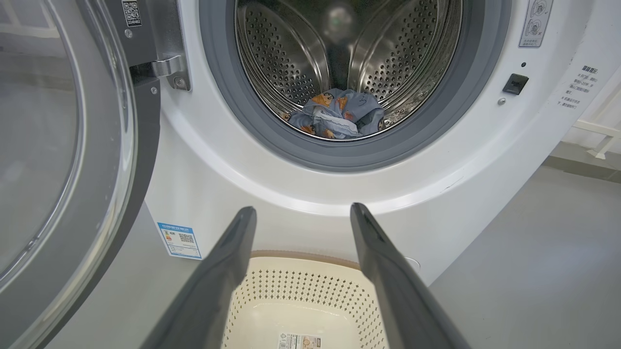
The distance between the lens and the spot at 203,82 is 28 cm.
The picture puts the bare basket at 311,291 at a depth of 46 cm.
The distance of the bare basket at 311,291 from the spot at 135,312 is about 33 cm.
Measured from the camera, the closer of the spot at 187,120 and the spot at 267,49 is the spot at 187,120.
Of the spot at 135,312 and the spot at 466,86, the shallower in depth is the spot at 466,86.
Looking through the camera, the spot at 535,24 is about 22 cm away.
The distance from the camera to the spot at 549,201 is 89 cm.
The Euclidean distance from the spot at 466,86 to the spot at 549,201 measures 103 cm.
